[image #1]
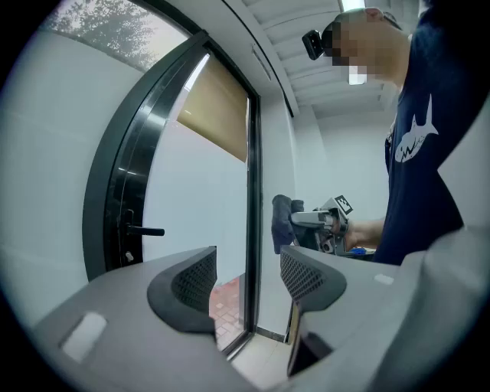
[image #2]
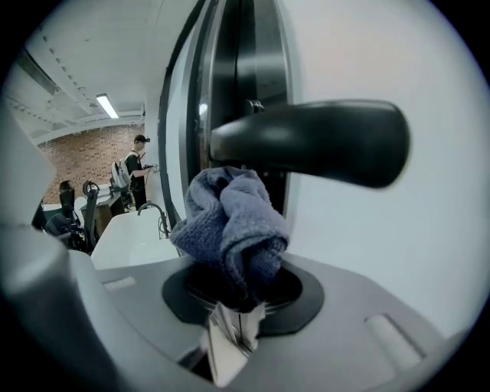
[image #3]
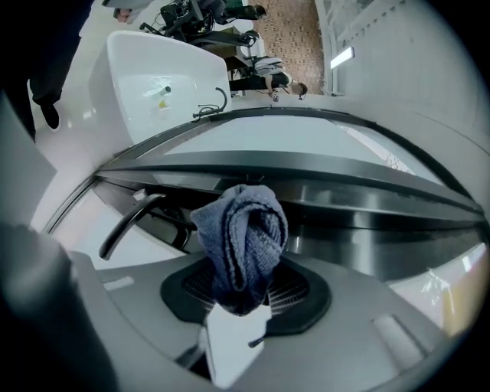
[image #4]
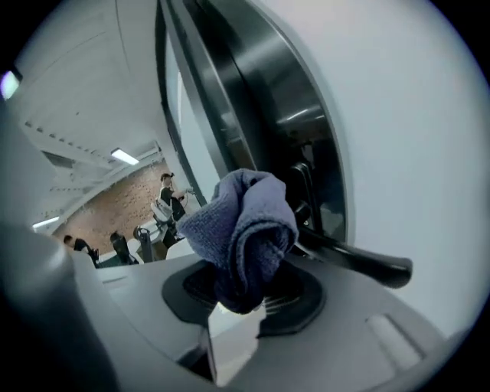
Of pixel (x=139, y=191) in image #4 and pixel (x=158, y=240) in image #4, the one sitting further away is pixel (x=139, y=191) in image #4.
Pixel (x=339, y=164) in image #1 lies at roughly one hundred twenty-six centimetres from the camera.
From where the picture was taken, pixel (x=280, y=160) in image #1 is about ninety-six centimetres away.
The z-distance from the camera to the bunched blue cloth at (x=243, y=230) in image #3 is seven centimetres.
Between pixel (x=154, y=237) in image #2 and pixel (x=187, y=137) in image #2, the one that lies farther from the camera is pixel (x=154, y=237) in image #2.
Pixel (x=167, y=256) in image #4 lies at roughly one hundred twenty-nine centimetres from the camera.
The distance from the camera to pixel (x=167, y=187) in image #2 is one hundred forty-five centimetres.
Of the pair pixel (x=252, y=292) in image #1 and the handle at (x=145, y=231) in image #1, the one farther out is pixel (x=252, y=292) in image #1.
